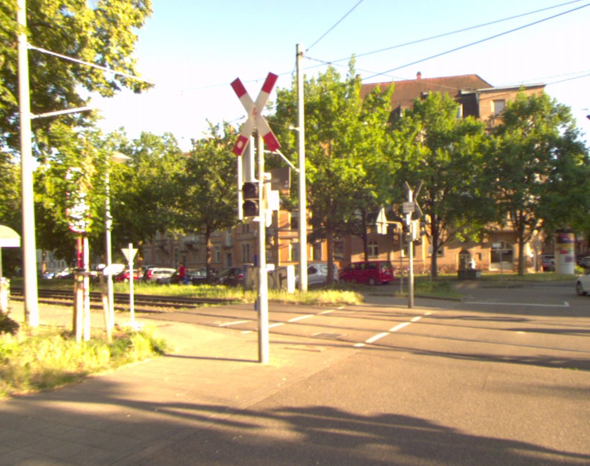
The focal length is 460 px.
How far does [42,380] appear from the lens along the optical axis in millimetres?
6577

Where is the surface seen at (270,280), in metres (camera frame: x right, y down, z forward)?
(-1.02, 2.16, 20.47)

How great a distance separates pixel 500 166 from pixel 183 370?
95.5 ft

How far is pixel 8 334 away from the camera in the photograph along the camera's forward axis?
10090 millimetres

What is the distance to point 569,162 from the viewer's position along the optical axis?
31.3 metres

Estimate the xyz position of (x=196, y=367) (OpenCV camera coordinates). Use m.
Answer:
(-1.62, 2.26, 7.62)

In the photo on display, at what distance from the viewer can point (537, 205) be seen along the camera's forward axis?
104 feet

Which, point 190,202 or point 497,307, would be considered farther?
point 190,202

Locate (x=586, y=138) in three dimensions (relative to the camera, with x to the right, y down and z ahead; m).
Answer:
(21.78, -6.93, 34.13)

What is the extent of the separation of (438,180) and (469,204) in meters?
3.48

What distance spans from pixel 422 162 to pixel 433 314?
2416 cm

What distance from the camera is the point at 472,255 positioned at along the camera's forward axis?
160 feet

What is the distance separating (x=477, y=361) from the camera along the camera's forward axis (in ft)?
24.1

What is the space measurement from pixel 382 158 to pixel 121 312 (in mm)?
15021

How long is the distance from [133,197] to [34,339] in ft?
85.5

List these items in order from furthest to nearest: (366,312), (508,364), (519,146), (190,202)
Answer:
(190,202)
(519,146)
(366,312)
(508,364)

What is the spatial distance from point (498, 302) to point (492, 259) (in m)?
39.5

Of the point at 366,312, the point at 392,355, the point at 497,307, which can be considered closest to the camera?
the point at 392,355

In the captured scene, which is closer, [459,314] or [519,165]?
[459,314]

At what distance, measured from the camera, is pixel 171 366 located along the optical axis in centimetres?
782

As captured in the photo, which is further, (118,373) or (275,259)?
(275,259)

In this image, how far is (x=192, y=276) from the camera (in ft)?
119

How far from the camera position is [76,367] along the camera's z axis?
7.13 meters
